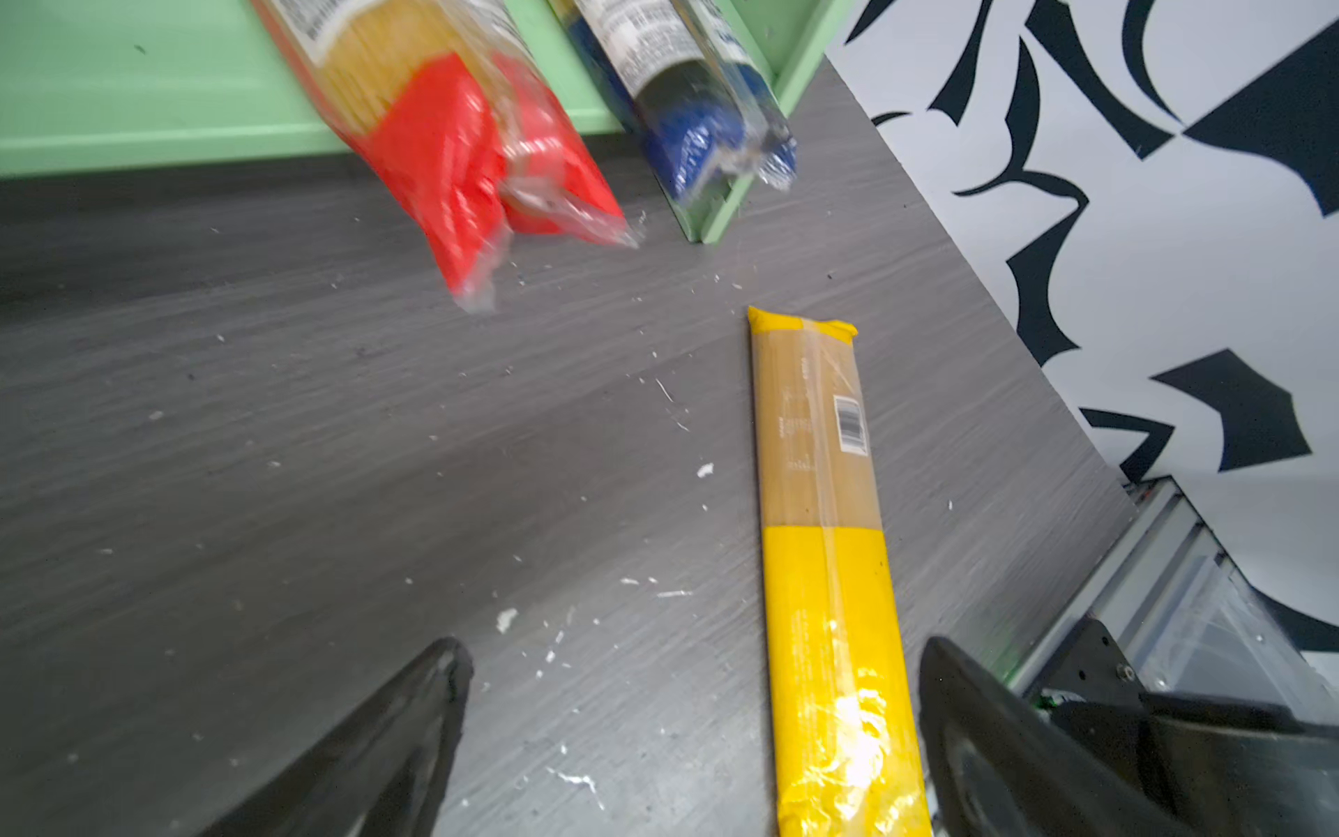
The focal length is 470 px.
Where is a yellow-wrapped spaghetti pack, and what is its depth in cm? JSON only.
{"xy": [844, 722], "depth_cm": 25.0}
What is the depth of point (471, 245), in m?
0.142
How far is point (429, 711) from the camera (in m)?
0.086
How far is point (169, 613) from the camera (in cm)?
19.6
